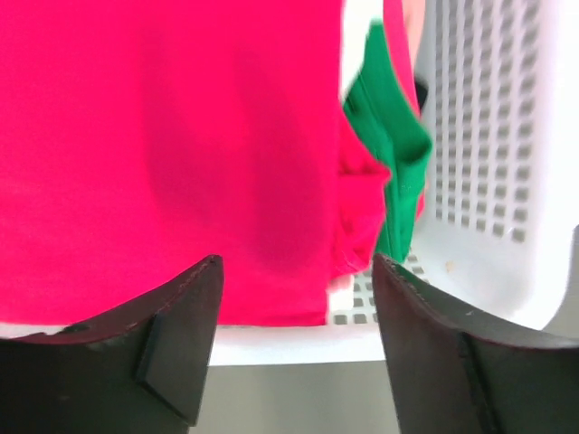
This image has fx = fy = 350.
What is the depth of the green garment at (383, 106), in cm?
18.2
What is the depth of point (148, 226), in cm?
17.6
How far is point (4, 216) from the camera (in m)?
0.18
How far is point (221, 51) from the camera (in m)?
0.15
